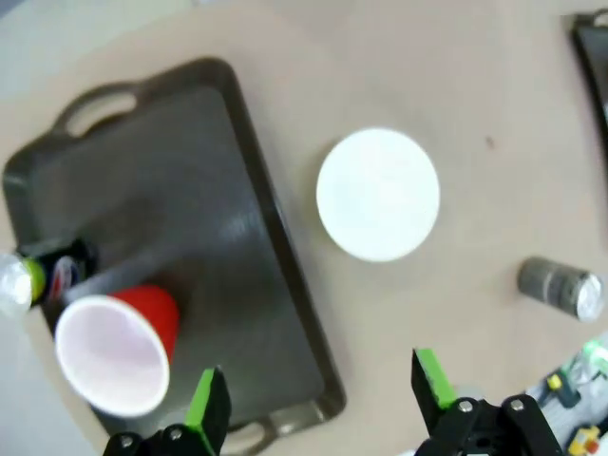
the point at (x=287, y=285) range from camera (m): 0.337
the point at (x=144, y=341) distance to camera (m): 0.326
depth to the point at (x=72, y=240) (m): 0.295
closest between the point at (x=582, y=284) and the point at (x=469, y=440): point at (x=469, y=440)
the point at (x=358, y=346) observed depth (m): 0.359
